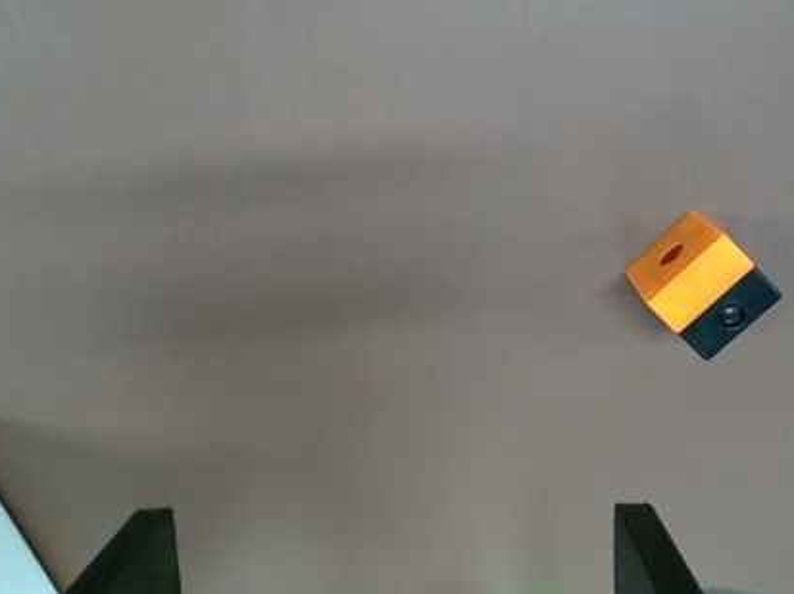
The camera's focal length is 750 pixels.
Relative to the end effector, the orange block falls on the right.
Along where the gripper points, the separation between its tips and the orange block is 0.344 m.
